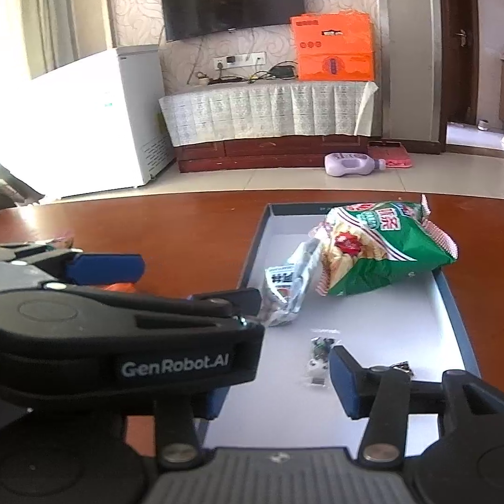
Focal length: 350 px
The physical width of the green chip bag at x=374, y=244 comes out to 73 mm.
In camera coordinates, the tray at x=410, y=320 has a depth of 282 mm.
